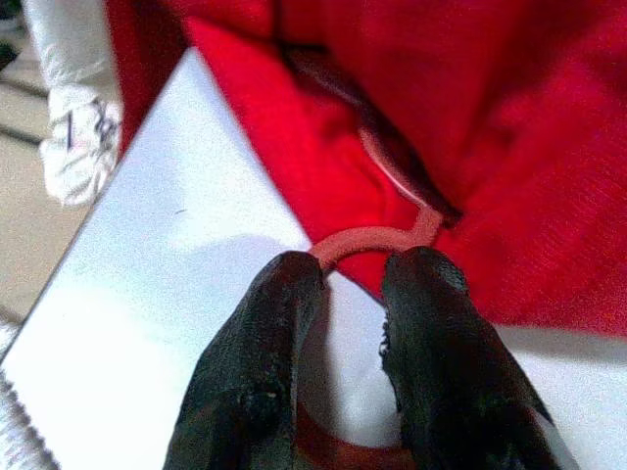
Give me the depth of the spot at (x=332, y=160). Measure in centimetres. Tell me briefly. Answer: The range from the camera to the spot at (x=332, y=160) is 12.4 centimetres.
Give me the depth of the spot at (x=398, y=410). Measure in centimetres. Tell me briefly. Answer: The range from the camera to the spot at (x=398, y=410) is 9.7 centimetres.
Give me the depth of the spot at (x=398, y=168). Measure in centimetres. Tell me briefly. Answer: The range from the camera to the spot at (x=398, y=168) is 12.4 centimetres.
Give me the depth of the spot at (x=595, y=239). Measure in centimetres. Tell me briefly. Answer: The range from the camera to the spot at (x=595, y=239) is 7.7 centimetres.
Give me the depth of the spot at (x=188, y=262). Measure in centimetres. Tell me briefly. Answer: The range from the camera to the spot at (x=188, y=262) is 11.2 centimetres.
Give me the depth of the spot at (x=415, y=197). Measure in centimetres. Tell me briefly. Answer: The range from the camera to the spot at (x=415, y=197) is 12.0 centimetres.
